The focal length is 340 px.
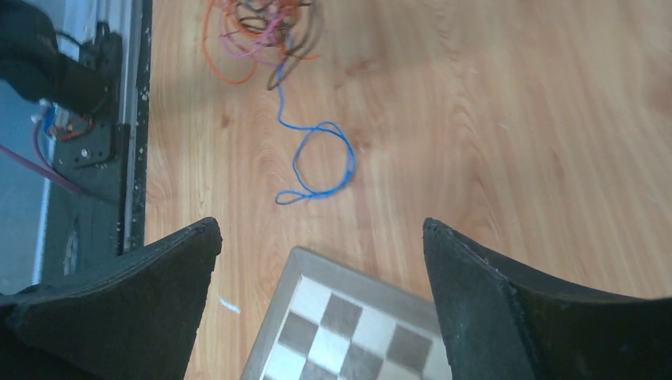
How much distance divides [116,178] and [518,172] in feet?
1.515

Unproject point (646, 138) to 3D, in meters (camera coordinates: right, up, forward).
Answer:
(0.262, 0.042, 0.281)

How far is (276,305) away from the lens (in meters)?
0.312

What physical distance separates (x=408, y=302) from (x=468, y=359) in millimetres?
188

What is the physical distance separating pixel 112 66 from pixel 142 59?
4.1 cm

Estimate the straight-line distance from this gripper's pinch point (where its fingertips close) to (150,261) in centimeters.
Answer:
7.0

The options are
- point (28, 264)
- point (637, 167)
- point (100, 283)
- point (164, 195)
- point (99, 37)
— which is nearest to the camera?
point (100, 283)

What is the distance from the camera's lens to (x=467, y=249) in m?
0.103

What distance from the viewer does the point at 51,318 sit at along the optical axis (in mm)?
62

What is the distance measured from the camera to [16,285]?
0.434 meters

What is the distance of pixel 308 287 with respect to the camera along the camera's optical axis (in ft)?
1.009

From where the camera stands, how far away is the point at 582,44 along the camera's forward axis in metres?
0.312

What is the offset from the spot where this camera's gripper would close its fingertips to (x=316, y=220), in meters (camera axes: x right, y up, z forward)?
(-0.010, -0.015, 0.197)

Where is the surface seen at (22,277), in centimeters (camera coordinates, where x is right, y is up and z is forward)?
(-40.0, -11.5, 43.4)

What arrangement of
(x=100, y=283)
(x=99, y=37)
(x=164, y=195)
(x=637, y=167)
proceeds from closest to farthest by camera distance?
(x=100, y=283), (x=637, y=167), (x=164, y=195), (x=99, y=37)

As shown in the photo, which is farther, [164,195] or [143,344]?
[164,195]

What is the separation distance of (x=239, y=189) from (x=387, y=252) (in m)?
0.177

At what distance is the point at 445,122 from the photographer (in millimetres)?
332

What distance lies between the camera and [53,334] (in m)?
0.062

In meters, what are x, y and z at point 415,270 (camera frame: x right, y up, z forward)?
(0.075, -0.075, 0.308)

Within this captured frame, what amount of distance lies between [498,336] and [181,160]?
15.99 inches

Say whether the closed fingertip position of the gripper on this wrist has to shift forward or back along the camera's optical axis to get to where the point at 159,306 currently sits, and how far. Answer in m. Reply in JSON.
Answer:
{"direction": "back", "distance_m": 0.050}

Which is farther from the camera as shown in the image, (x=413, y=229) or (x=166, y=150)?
(x=166, y=150)

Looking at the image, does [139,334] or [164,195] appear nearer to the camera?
[139,334]

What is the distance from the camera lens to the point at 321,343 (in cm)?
29.3

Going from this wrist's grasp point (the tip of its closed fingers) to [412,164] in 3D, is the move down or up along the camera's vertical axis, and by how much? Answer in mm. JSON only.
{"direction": "up", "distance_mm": 41}

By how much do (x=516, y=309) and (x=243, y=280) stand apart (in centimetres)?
31.8
